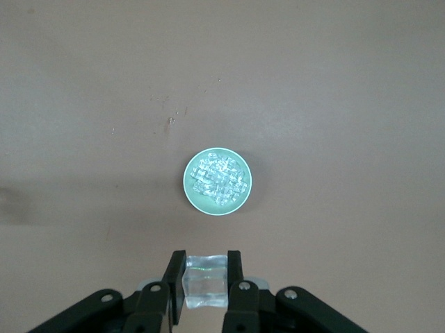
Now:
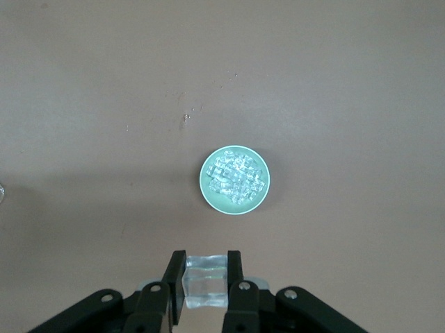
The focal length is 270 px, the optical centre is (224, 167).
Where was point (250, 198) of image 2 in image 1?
[233, 199]
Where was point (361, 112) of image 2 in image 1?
[339, 116]
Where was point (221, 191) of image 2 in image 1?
[205, 192]
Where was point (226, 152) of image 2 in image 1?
[209, 155]
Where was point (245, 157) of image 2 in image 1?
[228, 159]
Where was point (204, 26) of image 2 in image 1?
[188, 33]
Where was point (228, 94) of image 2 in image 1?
[211, 97]
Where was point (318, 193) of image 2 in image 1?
[299, 194]
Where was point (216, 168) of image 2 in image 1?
[200, 170]
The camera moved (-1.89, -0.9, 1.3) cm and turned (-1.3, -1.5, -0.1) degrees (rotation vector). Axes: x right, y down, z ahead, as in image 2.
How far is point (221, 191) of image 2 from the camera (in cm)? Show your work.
Match in image 1: (205, 192)
Lens distortion: small
Without the rotation = (205, 192) rotated by (1.3, 1.5, 0.1) degrees = (212, 186)
Disparity in x = 212 - 221 = -9 px, too small to triangulate
Depth ≈ 55.1 cm
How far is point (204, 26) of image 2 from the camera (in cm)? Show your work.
Match in image 1: (188, 33)
Lens distortion: small
Without the rotation = (188, 33) rotated by (1.3, 1.5, 0.1) degrees = (195, 26)
Disparity in x = 195 - 204 = -9 px, too small to triangulate
Depth ≈ 53.7 cm
